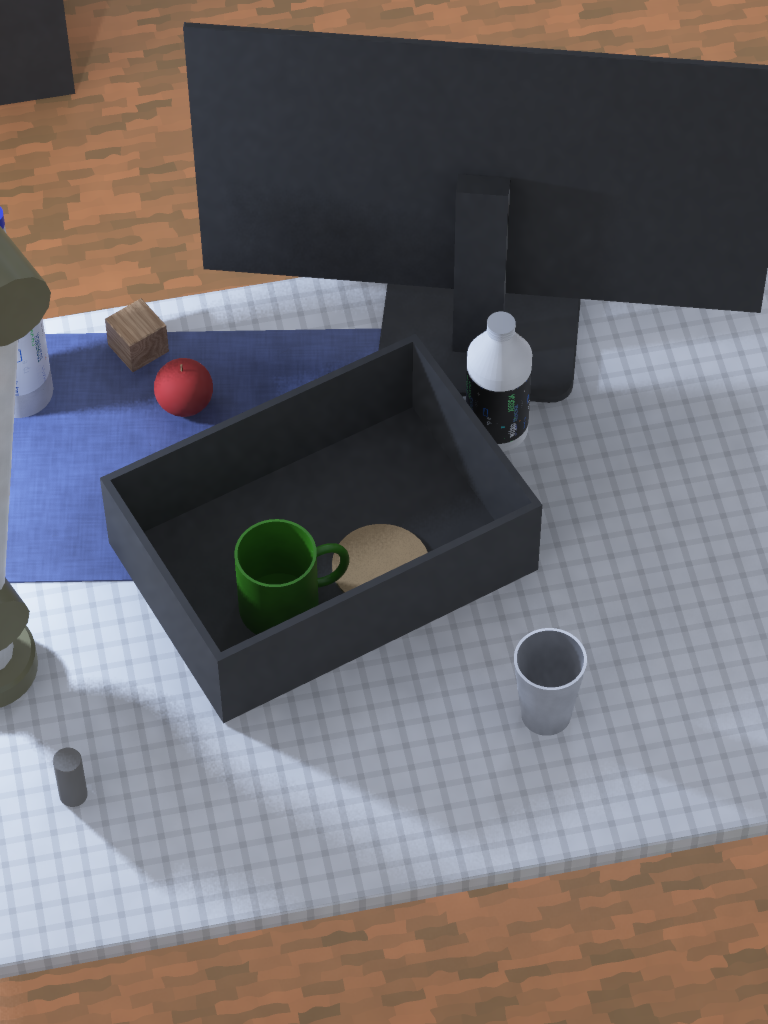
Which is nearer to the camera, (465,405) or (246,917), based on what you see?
(246,917)

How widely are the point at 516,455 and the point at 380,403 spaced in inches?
6.28

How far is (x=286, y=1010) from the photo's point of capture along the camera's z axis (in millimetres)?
3878

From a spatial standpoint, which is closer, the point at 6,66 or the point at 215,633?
the point at 215,633

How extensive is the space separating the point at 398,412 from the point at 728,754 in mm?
547

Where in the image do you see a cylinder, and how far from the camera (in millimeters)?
(70, 777), 2988 millimeters

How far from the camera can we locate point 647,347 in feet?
11.057

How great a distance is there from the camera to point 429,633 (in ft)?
10.348

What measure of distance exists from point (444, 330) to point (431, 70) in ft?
1.386

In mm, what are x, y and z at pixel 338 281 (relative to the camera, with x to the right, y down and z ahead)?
(-52, -263, 3427)

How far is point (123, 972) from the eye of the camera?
12.828ft

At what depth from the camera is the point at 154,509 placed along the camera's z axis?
126.05 inches

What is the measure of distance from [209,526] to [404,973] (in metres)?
0.923

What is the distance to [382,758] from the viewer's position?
3.068 metres

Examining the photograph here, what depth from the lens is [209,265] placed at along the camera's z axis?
10.876ft

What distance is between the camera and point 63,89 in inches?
188.03

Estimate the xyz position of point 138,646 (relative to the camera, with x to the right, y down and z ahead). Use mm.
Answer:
(-257, 141, 3147)

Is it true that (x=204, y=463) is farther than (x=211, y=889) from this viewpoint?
Yes

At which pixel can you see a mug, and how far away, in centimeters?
[280,572], 318.6 centimeters
